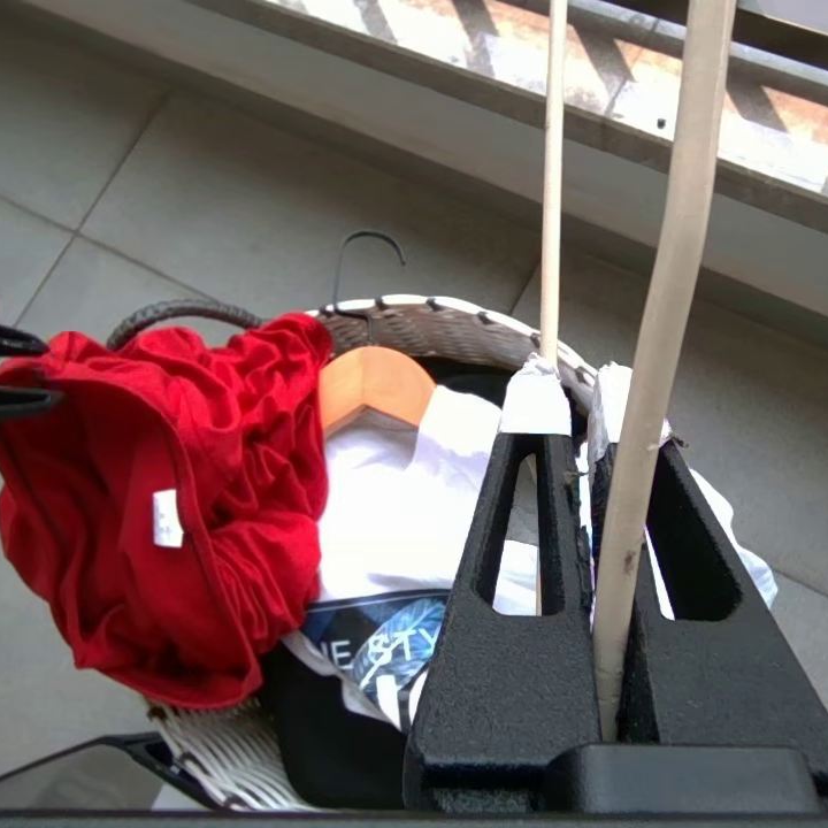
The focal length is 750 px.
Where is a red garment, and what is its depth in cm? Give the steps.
Pixel: (185, 418)
Endpoints: (152, 331), (183, 705)
Size in pixels = sqrt((183 - 152)**2 + (705 - 331)**2) = 375 px
True size ~ 21.4 cm
Depth = focal length * true size / size in pixels = 750 * 21.4 / 375 = 42.8 cm
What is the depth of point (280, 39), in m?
0.72
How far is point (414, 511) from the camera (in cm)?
46.9
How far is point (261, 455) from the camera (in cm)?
44.3
